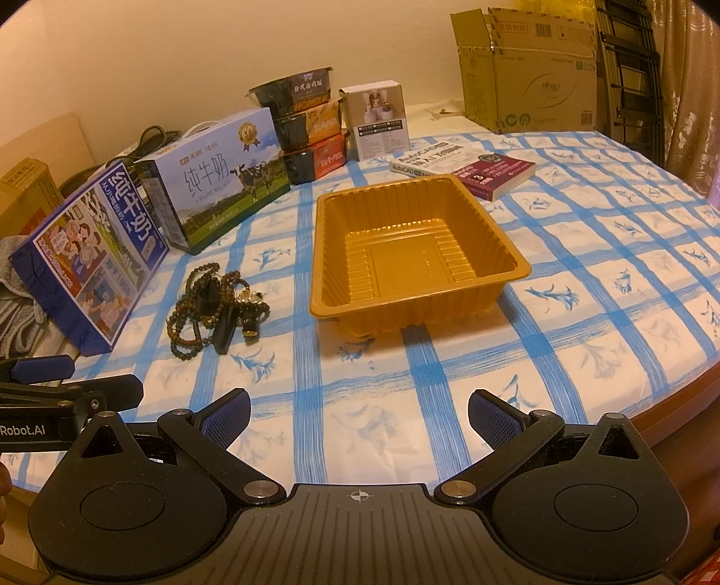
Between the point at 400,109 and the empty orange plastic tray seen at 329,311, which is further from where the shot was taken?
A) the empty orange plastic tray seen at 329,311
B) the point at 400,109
B)
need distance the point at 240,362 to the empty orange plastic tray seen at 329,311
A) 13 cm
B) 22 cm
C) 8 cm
A)
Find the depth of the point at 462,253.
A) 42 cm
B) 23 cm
A)
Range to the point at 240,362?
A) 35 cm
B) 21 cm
A)
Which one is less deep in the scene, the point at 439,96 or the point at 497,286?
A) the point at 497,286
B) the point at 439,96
A)
